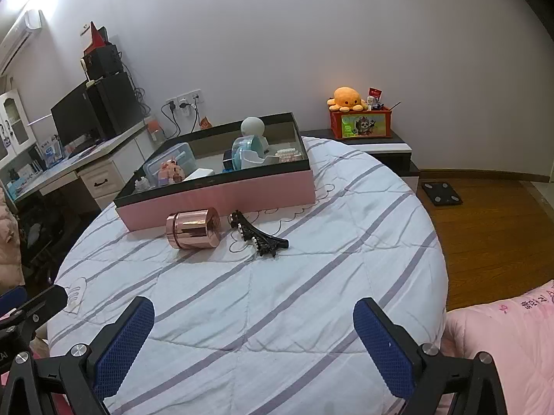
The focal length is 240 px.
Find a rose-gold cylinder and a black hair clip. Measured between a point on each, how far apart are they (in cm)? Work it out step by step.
Rose-gold cylinder: at (189, 229), depth: about 25.1 cm
Black hair clip: at (266, 243), depth: about 23.9 cm
Difference in the image plane: about 8.3 cm
Depth difference = 25.1 - 23.9 = 1.2 cm
Total distance = sqrt(difference in the image plane^2 + depth difference^2) = sqrt(8.3^2 + 1.2^2) = 8.4 cm
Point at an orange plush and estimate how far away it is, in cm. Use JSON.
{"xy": [345, 100], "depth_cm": 100.4}
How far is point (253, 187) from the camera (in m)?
0.280
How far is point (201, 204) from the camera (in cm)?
30.1
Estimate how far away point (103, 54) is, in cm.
87.6
